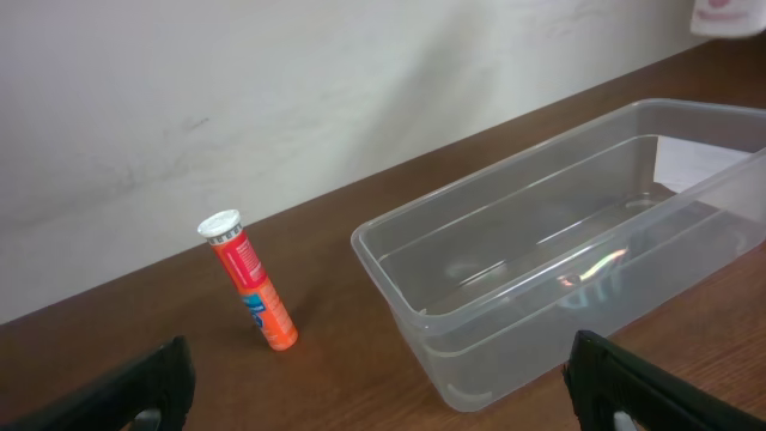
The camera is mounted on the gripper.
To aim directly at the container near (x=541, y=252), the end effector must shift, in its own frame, down.
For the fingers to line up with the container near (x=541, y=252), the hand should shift 0.151 m right.
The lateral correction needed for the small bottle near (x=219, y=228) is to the left.
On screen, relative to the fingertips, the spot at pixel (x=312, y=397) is lower.
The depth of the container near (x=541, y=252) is 0.372 m.
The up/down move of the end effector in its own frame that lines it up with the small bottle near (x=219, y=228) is 0.064 m down.
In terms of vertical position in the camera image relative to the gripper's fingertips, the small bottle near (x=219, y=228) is further up.
